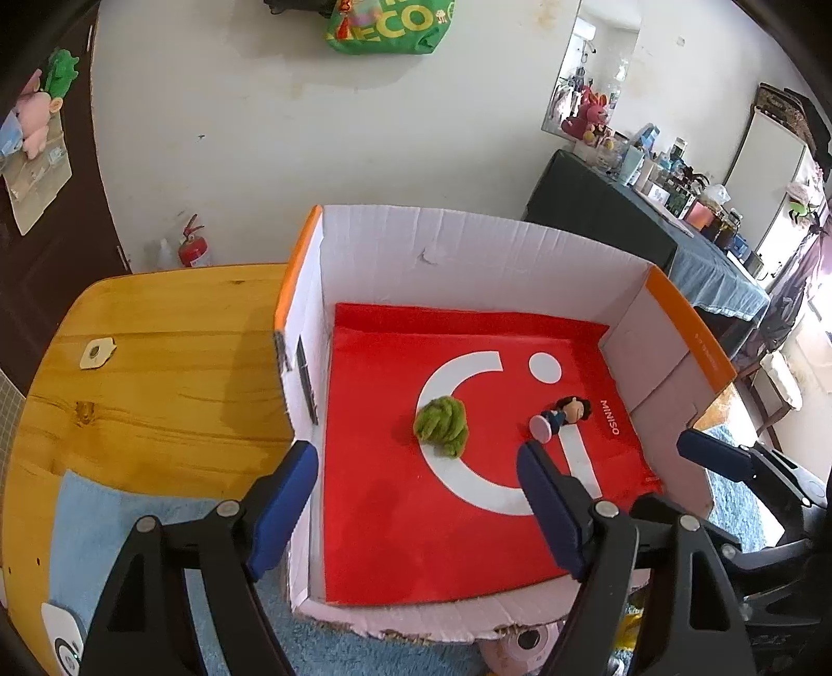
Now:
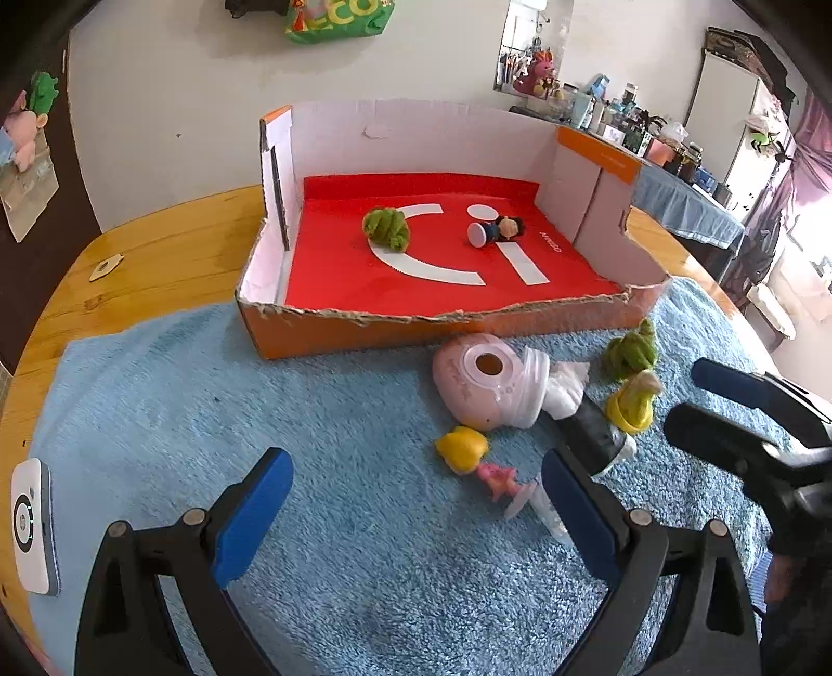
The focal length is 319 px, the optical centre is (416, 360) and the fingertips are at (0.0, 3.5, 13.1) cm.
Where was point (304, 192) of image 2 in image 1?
[334, 321]
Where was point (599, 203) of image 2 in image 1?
[672, 385]
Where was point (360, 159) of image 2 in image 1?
[408, 288]
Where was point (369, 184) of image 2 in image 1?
[417, 319]
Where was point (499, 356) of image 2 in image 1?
[539, 631]
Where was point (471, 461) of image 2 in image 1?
out of view
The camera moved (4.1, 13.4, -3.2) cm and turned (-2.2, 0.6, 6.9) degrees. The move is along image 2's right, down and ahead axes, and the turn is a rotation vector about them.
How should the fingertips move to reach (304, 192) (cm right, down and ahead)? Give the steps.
Same point in image 1: (334, 321)
Lens distortion: too large to triangulate
Depth by eye ≈ 27.0 cm
Right of the camera ≈ -11.1 cm
Down from the camera ≈ -16.6 cm
From the fingertips = (right, down, depth) - fingertips = (-11.1, -16.6, 27.0) - (0.0, 3.5, 13.1) = (-11.1, -20.1, 13.9) cm
Between the fingers? no
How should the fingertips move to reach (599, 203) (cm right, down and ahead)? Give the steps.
Same point in image 1: (672, 385)
Lens distortion: too large to triangulate
Depth by eye ≈ 23.4 cm
Right of the camera ≈ 16.9 cm
Down from the camera ≈ -14.6 cm
From the fingertips = (right, down, depth) - fingertips = (16.9, -14.6, 23.4) - (0.0, 3.5, 13.1) = (16.9, -18.1, 10.3) cm
Between the fingers? no
